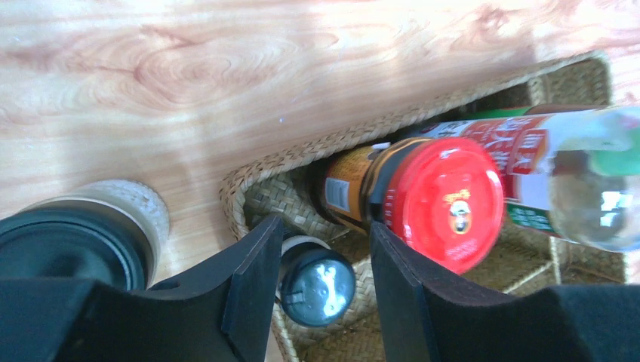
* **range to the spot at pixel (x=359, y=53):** 26.9 cm.
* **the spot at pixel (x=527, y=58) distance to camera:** 33.8 cm.
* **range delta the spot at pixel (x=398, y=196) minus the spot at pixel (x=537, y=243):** -16.0 cm.
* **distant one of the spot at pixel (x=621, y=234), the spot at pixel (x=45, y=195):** The spot at pixel (x=45, y=195).
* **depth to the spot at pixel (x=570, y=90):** 32.7 cm.
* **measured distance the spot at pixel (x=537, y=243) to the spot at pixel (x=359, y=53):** 23.7 cm.
